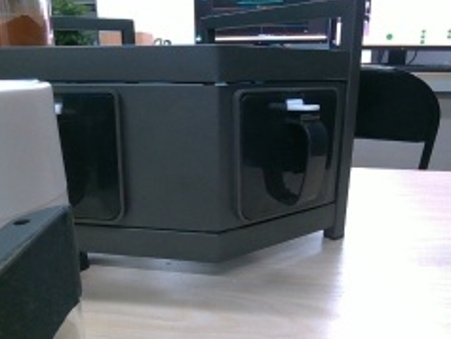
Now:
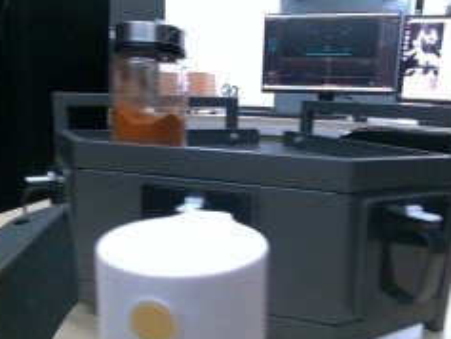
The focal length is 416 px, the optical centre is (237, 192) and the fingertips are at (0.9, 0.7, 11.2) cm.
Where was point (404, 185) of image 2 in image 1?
[282, 78]
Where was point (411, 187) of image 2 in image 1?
[292, 80]
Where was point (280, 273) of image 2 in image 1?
[153, 180]
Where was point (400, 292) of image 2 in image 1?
[289, 195]
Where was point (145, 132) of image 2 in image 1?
out of view
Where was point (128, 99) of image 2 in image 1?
out of view
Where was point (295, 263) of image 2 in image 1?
[167, 167]
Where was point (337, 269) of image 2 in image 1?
[214, 170]
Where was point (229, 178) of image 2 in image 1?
[89, 77]
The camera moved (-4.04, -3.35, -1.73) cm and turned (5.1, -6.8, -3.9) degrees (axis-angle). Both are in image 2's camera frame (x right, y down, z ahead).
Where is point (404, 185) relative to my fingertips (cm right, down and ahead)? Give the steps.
Same point in image 1: (282, 78)
Lens distortion: small
Corrected for the turn = (282, 78) rotated by (-5.1, 6.8, 3.9) degrees = (338, 120)
Shift in x = 338 - 404 = -66 px
Pixels from centre = 338 - 237 = 101 px
Depth = (focal length · move right - pixels from centre · move ahead) / shift = (416 · (-4.04) - 101 · (-1.73)) / (-66) = (-1680.64 - (-174.73)) / (-66) = -1505.91 / (-66) = 22.8 cm
Right of the camera = (x - centre x) · depth / focal length = (404 - 237) · 22.8 / 416 = 9.2 cm
Down from the camera = (y - centre y) · depth / focal length = (185 - 192) · 22.8 / 416 = -0.4 cm
Offset = (right, down, depth) - fingertips = (9.2, -0.4, 22.8) - (0.9, 0.7, 11.2) = (8.3, -1.1, 11.6) cm
Between the fingers? no
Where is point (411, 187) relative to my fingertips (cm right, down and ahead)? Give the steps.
Same point in image 1: (292, 80)
Lens distortion: small
Corrected for the turn = (292, 80) rotated by (-5.1, 6.8, 3.9) degrees = (348, 122)
Shift in y = 122 - 187 = -65 px
Pixels from centre = 122 - 192 = -70 px
Depth = (focal length · move down - pixels from centre · move ahead) / shift = (416 · (-3.35) - (-70) · (-1.73)) / (-65) = (-1393.6 - 121.1) / (-65) = -1514.7 / (-65) = 23.3 cm
Right of the camera = (x - centre x) · depth / focal length = (411 - 237) · 23.3 / 416 = 9.7 cm
Down from the camera = (y - centre y) · depth / focal length = (187 - 192) · 23.3 / 416 = -0.3 cm
Offset = (right, down, depth) - fingertips = (9.7, -0.3, 23.3) - (0.9, 0.7, 11.2) = (8.8, -1.0, 12.1) cm
Between the fingers? no
